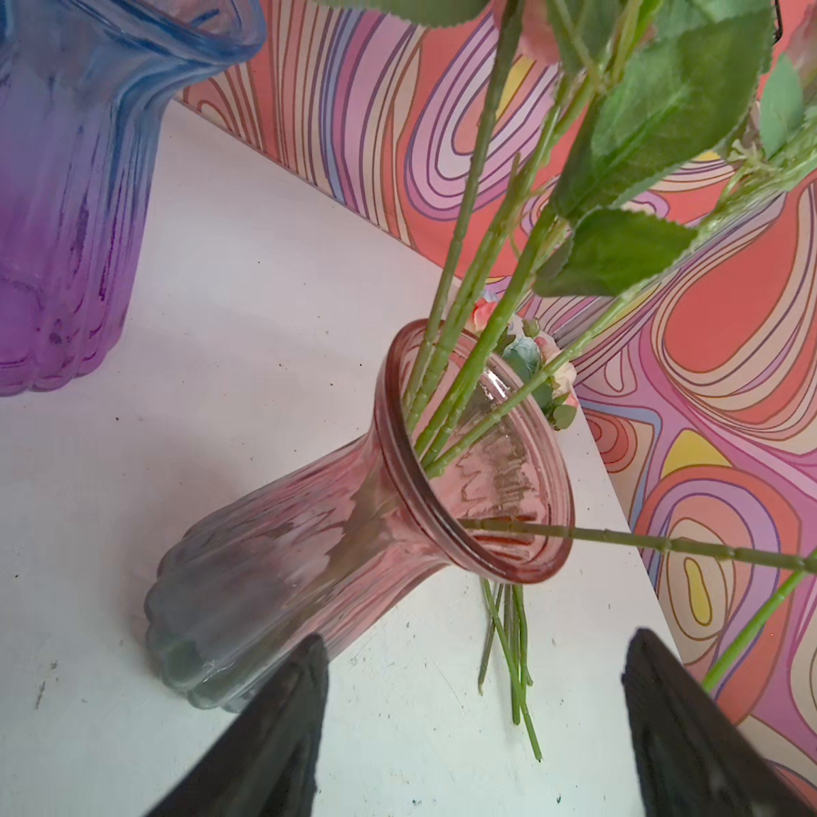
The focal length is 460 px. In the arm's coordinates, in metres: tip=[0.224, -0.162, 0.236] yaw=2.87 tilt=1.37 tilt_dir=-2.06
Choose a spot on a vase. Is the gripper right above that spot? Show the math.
Vase: at (303, 559)
Spot straight below the gripper: (97, 803)
Offset right in the image ~ 0.005 m
Offset up in the image ~ 0.063 m
Image right, in the arm's axes = (cos(yaw), sin(yaw)) = (cos(2.87), sin(2.87)) = (-0.963, 0.268)
Image up, in the arm's axes = (-sin(yaw), cos(yaw)) = (-0.268, -0.963)
Move = offset right * image right + offset up * image up = 0.005 * (-0.963, 0.268) + 0.063 * (-0.268, -0.963) = (-0.022, -0.059) m
New position = tip + move = (0.224, -0.162) + (-0.022, -0.059) = (0.202, -0.221) m
Distance to move = sqrt((-0.022)**2 + (-0.059)**2) = 0.063 m
Lined up (within 0.02 m)? 0.063 >= 0.02, so no
